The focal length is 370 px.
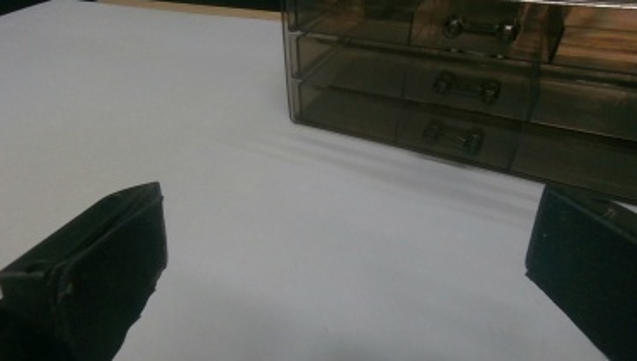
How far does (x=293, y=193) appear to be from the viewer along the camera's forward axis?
22.5 centimetres

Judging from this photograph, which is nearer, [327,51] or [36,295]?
[36,295]

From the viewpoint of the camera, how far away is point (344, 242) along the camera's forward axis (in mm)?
196

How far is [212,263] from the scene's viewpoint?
7.38 inches

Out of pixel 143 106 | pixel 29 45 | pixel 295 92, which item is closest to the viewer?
pixel 295 92

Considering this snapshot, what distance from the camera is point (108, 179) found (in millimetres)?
237

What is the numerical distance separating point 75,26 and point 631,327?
609 mm

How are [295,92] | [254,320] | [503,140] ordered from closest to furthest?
[254,320] → [503,140] → [295,92]

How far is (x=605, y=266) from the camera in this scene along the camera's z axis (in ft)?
0.23

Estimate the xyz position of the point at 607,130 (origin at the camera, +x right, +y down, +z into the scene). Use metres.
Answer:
(0.152, -0.027, 0.198)

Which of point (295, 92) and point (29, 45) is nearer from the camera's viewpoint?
point (295, 92)

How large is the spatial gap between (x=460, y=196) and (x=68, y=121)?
0.30 metres

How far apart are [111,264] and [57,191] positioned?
0.21m

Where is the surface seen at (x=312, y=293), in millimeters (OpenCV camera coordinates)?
(-3, 53, 174)

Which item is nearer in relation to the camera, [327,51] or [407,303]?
[407,303]

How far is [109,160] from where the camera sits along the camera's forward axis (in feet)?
0.83

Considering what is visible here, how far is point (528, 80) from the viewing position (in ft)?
0.66

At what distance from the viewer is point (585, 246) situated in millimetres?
75

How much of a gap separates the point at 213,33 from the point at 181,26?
5.6cm

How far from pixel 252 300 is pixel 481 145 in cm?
16.2

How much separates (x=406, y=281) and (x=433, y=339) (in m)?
0.03

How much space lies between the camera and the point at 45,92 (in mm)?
335

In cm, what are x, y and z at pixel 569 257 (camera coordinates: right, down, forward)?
(5.2, 1.6, 7.9)
